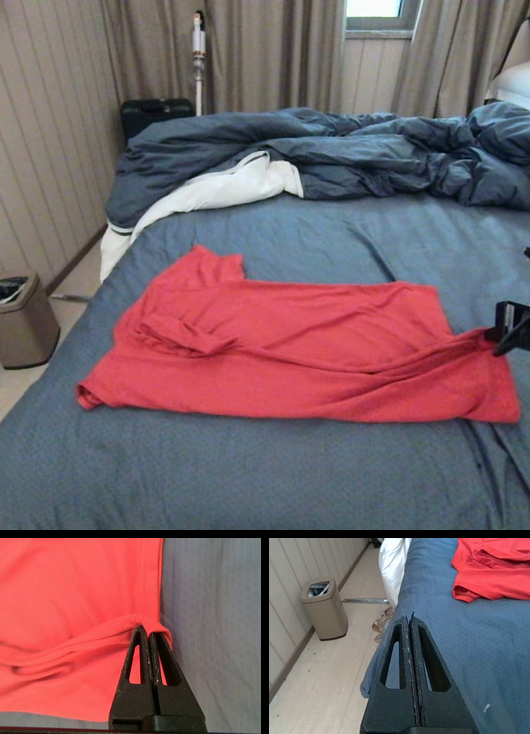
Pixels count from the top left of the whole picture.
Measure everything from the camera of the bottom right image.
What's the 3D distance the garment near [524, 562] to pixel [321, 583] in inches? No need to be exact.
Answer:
Approx. 38 inches.
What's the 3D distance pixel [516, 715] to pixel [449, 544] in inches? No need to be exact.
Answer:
Approx. 17 inches.
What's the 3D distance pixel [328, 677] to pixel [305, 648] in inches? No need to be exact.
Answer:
Approx. 10 inches.
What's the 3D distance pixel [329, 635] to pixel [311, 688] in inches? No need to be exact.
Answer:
Approx. 12 inches.
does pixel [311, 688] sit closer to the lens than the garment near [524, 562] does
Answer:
No.
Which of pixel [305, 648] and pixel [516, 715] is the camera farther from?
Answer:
Pixel [305, 648].
